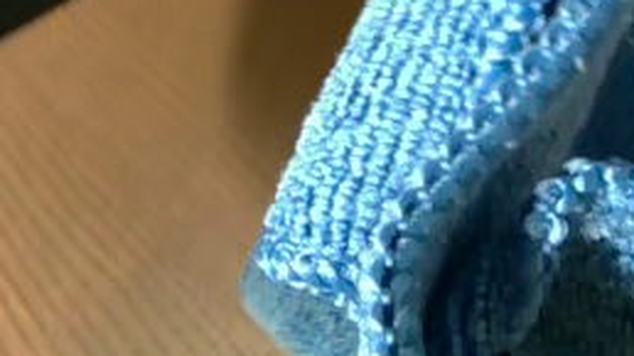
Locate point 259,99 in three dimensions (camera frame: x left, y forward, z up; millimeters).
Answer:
(16, 242, 24)

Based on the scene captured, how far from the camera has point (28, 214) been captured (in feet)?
0.937

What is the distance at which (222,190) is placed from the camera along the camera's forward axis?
24.4 cm

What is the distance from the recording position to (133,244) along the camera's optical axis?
260 mm

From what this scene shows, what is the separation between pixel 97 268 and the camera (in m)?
0.266

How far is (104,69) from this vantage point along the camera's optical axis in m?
0.277

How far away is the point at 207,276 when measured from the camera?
0.797ft

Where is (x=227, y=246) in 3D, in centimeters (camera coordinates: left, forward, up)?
(2.5, 24.1, -1.9)

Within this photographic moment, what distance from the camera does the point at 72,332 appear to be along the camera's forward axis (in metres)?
0.268

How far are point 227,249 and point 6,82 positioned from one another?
0.391 feet

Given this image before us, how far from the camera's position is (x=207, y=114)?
25.2cm

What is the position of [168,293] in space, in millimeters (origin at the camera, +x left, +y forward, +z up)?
(43, 250, -34)

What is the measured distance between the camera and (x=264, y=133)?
0.239 metres
